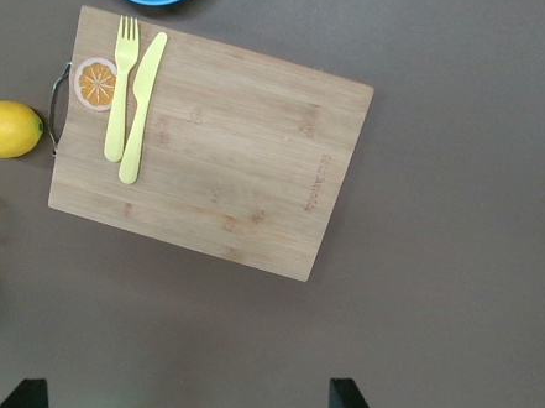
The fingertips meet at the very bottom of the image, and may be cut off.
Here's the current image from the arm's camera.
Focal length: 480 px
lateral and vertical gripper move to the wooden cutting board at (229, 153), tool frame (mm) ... right by 20, up by 90
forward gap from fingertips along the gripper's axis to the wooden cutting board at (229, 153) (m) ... 0.390
